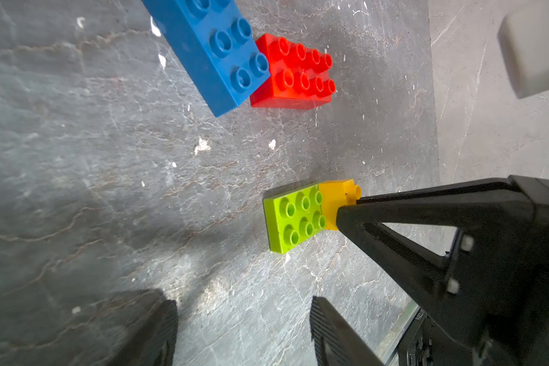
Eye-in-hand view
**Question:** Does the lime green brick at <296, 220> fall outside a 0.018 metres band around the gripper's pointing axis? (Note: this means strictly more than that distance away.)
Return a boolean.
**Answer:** True

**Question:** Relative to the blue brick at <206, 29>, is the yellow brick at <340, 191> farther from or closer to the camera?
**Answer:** Farther.

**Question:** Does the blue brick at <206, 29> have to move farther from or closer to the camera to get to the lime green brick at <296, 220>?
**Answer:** Farther.

